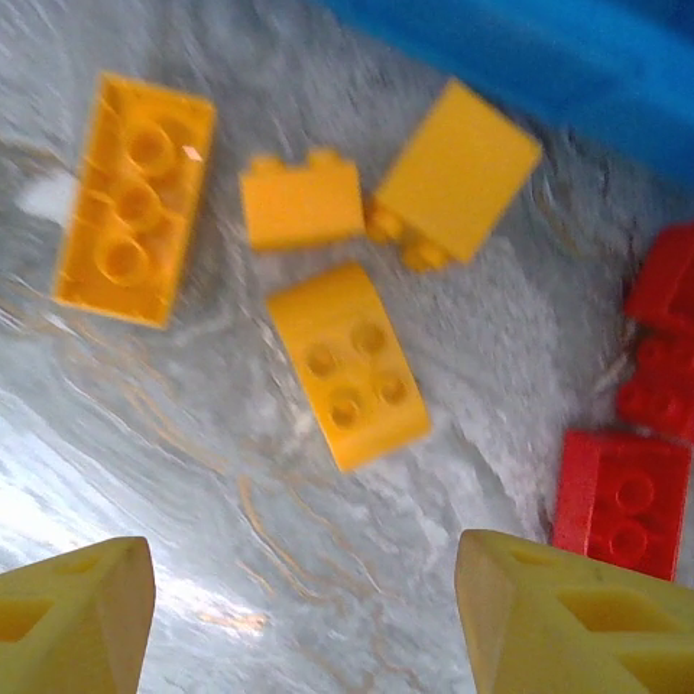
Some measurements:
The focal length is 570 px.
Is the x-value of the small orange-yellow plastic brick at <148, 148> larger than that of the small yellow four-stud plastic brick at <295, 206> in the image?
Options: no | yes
no
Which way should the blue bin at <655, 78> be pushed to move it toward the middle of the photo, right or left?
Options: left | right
left
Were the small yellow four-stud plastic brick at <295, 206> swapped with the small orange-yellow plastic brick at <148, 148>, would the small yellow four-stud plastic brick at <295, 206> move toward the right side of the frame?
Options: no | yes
no
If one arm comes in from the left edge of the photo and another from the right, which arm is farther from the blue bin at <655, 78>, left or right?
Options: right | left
left
